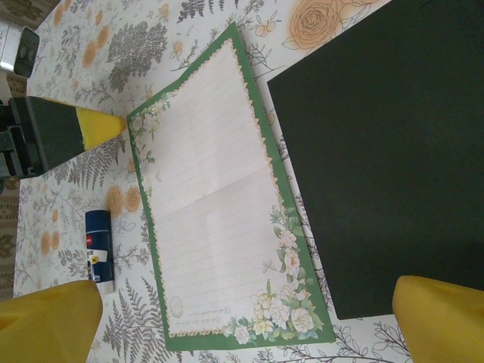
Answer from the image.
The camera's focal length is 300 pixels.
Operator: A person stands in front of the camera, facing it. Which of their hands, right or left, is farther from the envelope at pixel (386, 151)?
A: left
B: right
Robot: B: right
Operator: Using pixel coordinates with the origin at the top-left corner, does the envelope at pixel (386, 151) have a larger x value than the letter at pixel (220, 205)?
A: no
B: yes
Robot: B: yes
